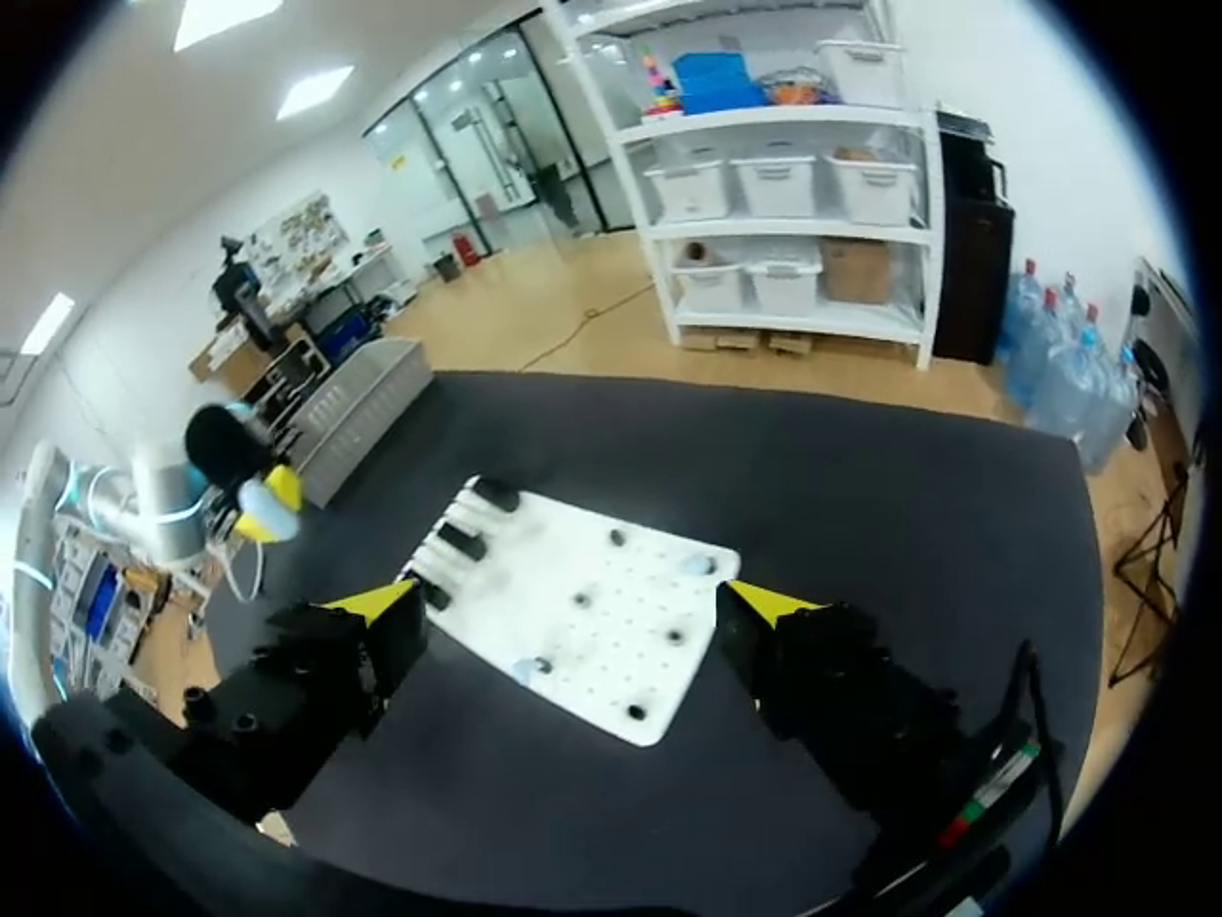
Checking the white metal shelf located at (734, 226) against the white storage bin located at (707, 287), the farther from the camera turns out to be the white storage bin.
